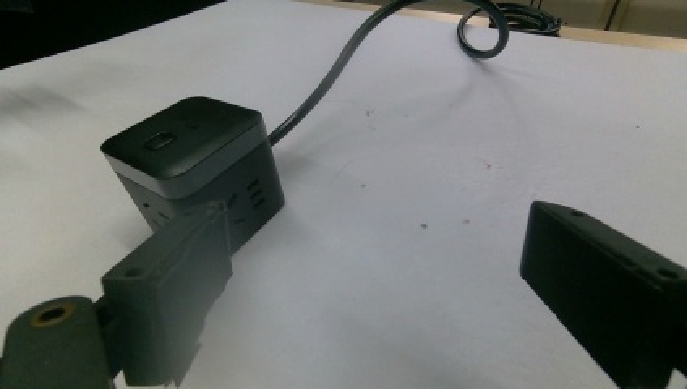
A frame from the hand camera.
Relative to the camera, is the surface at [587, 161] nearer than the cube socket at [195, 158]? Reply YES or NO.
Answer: NO
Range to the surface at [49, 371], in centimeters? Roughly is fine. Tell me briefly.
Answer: That's 5 cm.
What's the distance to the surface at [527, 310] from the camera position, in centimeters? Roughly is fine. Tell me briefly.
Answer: About 14 cm from the camera.
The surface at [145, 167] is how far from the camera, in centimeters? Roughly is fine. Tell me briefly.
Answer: Roughly 15 cm.
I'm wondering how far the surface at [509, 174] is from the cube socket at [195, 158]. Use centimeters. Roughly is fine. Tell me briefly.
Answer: They're about 17 cm apart.
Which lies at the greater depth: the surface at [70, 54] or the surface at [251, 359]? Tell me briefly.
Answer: The surface at [70, 54] is farther.
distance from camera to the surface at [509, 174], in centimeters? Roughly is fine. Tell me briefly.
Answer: Roughly 21 cm from the viewpoint.
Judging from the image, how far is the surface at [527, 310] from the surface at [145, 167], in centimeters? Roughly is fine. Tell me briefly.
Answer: I'd say 17 cm.
